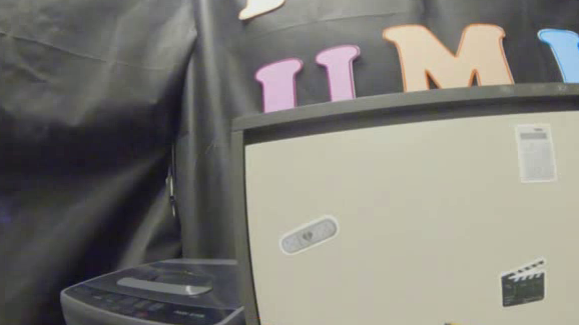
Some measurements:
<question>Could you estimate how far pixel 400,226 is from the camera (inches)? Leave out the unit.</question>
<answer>9.1</answer>
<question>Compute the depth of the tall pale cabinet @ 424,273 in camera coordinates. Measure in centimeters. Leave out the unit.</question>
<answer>21.6</answer>
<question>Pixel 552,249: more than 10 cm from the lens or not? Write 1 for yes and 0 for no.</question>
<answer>1</answer>
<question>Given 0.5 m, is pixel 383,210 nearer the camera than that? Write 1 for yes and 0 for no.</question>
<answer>1</answer>
